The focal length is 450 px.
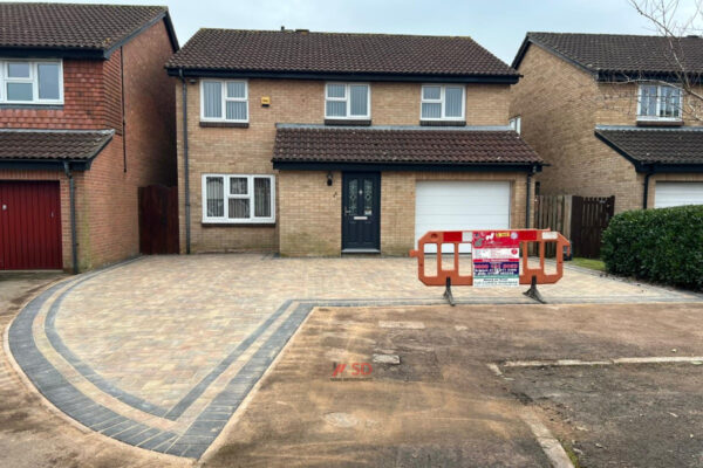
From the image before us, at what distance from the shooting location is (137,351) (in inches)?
205

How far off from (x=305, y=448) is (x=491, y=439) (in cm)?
136

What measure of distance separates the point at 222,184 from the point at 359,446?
42.0 feet

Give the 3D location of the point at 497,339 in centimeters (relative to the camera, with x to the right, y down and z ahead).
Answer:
(188, 137, 575)

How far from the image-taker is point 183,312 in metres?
6.96

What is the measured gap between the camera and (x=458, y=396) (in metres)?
4.05

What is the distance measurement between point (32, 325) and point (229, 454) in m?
4.95

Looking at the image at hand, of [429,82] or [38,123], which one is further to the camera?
[429,82]

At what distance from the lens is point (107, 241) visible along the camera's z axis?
1195cm

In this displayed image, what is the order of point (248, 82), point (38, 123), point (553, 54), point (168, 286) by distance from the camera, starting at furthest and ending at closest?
point (553, 54) > point (248, 82) > point (38, 123) > point (168, 286)

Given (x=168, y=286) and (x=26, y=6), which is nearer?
(x=168, y=286)

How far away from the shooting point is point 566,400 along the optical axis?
3.97m

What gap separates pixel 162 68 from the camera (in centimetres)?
1680

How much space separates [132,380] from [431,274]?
23.7 feet

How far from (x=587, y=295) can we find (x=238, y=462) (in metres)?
7.48

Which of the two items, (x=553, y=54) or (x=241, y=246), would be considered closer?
(x=241, y=246)

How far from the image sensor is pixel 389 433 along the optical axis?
337 centimetres

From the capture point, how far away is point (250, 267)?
11.6 meters

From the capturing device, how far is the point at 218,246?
14.7 meters

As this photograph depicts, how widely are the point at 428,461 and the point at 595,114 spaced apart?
50.6 ft

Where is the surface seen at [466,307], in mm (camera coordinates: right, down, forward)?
(1942, 1232, 7508)

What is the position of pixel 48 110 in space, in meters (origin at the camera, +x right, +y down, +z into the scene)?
(-7.97, -3.25, 11.74)

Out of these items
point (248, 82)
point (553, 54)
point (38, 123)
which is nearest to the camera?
point (38, 123)
